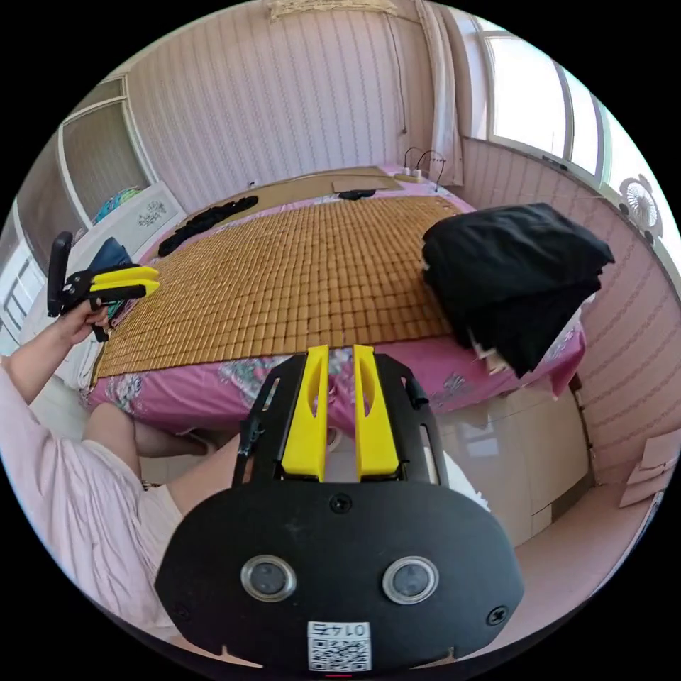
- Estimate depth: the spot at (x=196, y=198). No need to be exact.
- Estimated at 1.28 meters.
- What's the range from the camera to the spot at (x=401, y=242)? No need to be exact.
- Its depth is about 0.51 meters.
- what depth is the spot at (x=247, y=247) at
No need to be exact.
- Its depth is about 0.63 meters.
